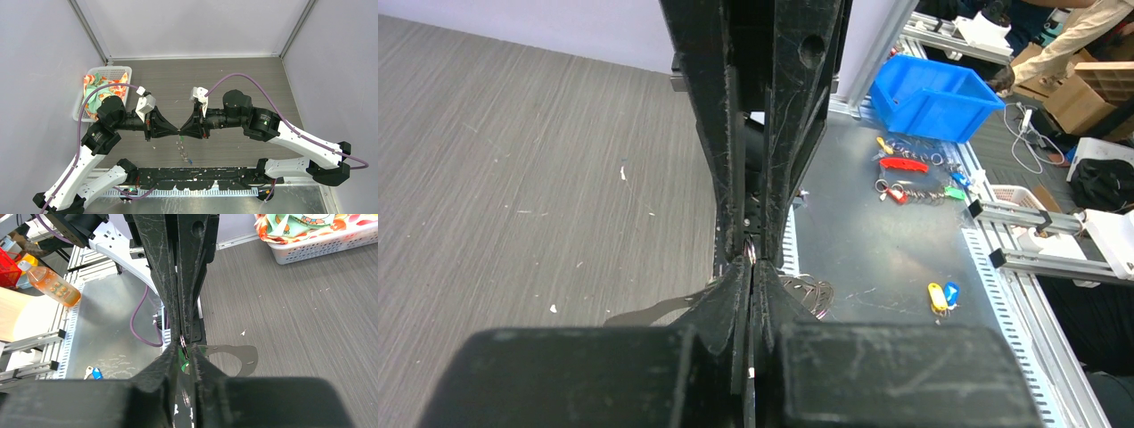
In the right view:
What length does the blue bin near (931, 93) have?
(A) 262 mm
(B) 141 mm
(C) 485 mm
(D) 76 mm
A
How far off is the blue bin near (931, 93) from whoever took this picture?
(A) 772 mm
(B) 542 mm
A
